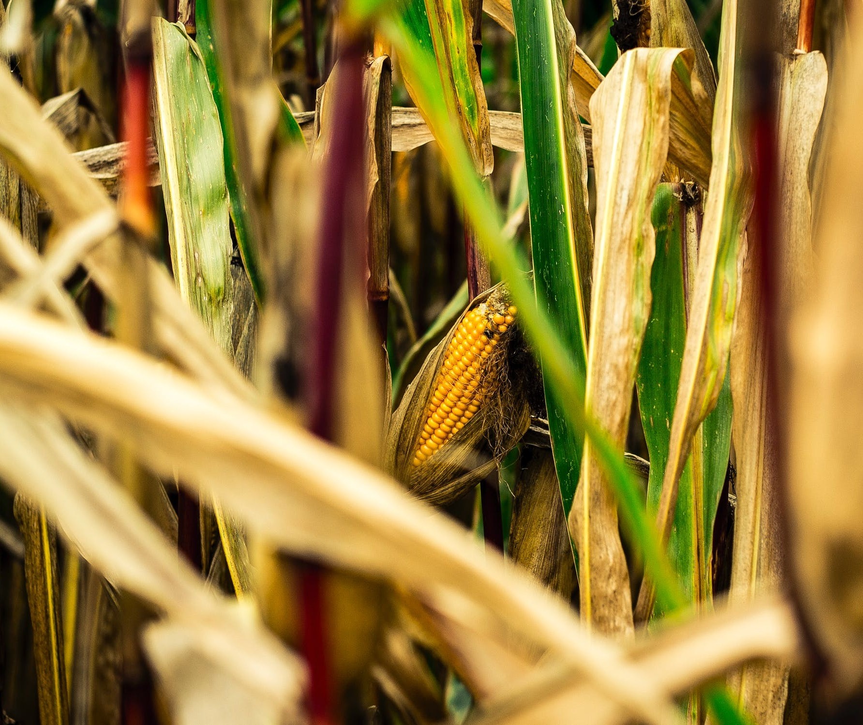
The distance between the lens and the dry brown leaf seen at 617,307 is sixty-three centimetres.
